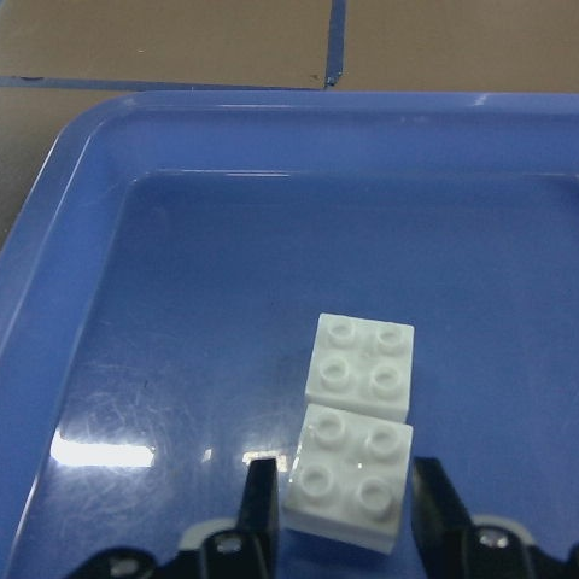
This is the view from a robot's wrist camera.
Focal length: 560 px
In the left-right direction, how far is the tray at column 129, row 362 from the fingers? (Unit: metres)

left 0.08 m

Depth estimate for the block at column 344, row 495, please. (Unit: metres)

0.16 m

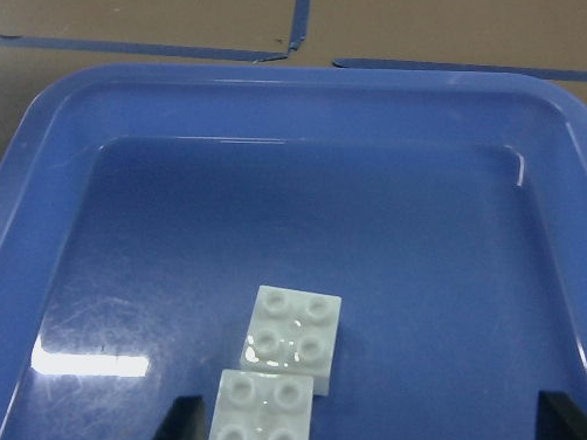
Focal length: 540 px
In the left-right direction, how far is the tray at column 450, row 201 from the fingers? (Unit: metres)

right 0.05 m

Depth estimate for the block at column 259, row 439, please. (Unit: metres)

0.18 m

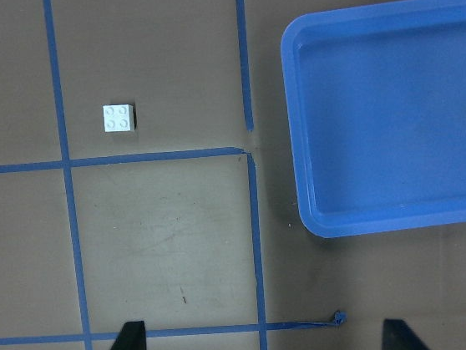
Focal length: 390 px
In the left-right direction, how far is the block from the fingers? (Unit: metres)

left 0.16 m

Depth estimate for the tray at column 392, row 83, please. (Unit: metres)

0.48 m

